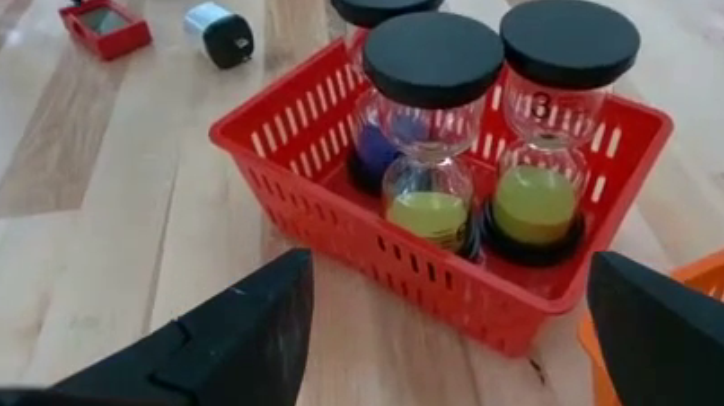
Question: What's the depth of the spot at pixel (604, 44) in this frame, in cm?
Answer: approximately 18.2 cm

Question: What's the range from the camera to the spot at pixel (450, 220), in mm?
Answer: approximately 231 mm

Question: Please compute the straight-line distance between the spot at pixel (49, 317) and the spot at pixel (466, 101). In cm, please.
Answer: approximately 19.0 cm

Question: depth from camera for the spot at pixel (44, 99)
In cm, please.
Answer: approximately 35.9 cm

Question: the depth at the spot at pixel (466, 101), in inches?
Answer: approximately 7.0 in

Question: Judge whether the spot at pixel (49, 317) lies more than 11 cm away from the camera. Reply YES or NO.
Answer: YES

